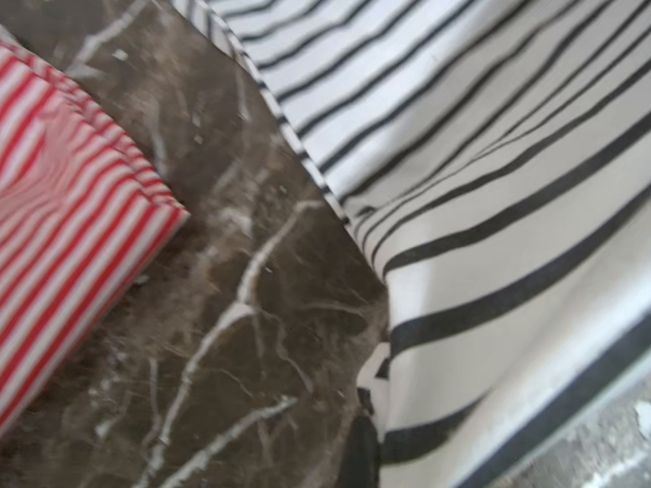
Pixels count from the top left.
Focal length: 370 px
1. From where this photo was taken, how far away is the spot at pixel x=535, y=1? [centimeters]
15.1 centimetres.
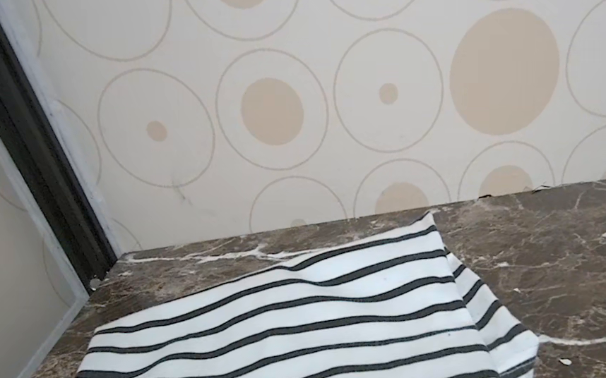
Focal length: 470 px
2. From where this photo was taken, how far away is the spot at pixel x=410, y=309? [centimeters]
25.0 centimetres.
